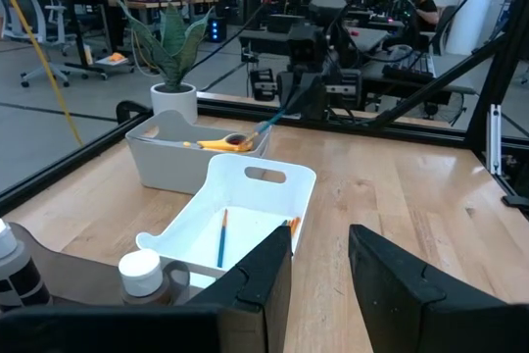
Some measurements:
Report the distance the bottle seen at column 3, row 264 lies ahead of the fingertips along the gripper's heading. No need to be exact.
about 11 cm

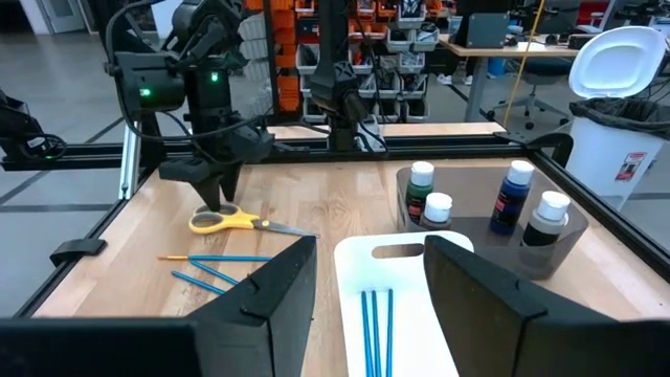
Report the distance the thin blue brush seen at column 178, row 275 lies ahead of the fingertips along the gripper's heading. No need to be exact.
about 25 cm

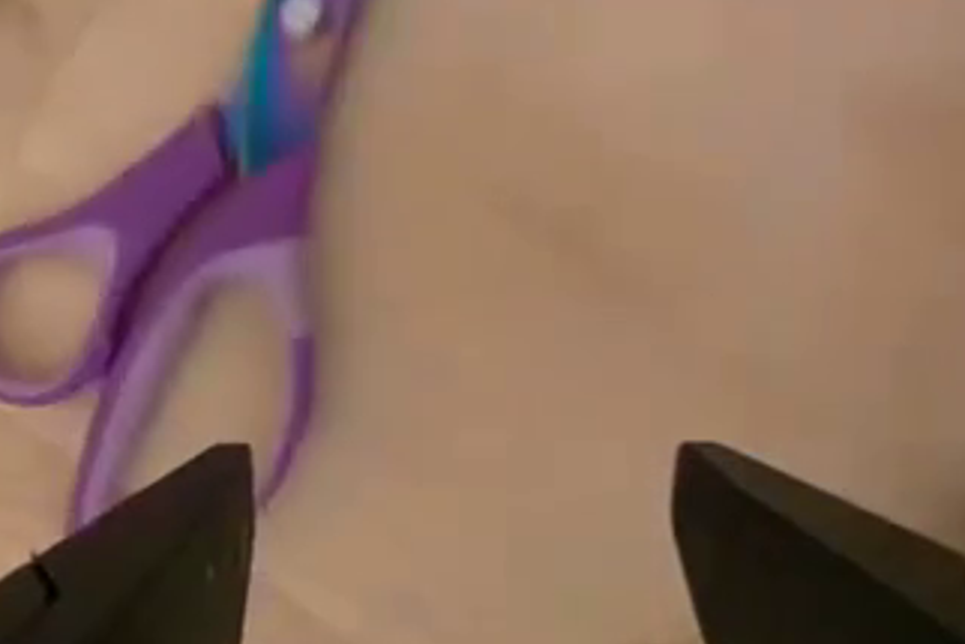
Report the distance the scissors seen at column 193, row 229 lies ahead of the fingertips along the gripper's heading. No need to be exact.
about 8 cm

